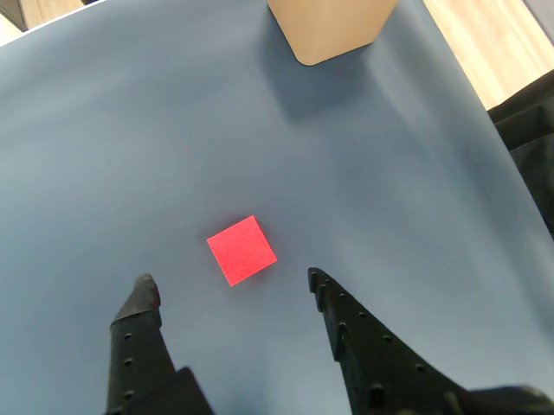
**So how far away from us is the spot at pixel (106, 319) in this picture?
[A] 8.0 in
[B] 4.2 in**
[A] 8.0 in

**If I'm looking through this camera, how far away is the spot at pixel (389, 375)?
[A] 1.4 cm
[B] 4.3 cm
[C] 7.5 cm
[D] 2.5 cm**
[C] 7.5 cm

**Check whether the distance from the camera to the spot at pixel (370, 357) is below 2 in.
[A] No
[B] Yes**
[A] No

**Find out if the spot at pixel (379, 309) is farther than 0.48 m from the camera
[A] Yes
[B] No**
[B] No

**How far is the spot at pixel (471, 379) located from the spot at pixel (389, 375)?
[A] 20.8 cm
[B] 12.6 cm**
[A] 20.8 cm

